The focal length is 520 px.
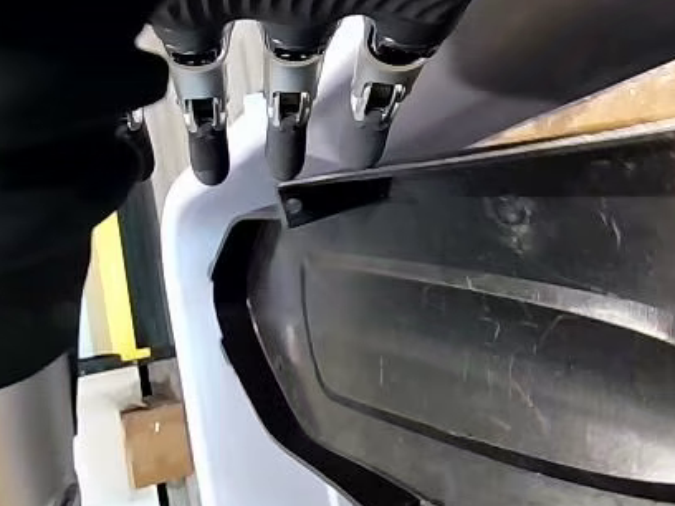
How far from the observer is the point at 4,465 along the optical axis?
6.5cm

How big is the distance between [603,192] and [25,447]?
4.63 inches

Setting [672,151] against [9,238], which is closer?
[9,238]

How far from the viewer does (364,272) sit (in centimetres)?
17.1

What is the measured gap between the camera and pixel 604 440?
5.01 inches

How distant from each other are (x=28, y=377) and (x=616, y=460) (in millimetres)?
122

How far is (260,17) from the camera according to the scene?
0.275 ft

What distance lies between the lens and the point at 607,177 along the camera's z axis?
4.65 inches

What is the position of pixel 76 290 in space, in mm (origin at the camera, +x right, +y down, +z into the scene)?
(-34, 5, 65)

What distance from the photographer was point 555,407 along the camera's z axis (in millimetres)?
134

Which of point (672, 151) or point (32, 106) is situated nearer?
point (32, 106)

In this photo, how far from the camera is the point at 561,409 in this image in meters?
0.133

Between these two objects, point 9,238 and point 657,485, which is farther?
point 657,485

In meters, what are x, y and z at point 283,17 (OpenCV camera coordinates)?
(-0.009, -0.038, 0.083)

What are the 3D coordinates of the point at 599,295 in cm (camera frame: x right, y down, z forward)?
(5.6, 0.9, 12.3)

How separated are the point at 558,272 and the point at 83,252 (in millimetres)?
106

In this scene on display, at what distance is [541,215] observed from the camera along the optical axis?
0.129 meters

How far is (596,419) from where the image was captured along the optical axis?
0.128 meters

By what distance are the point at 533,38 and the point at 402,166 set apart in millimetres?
71

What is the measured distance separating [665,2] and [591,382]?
0.354 ft

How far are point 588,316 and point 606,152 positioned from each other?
36mm
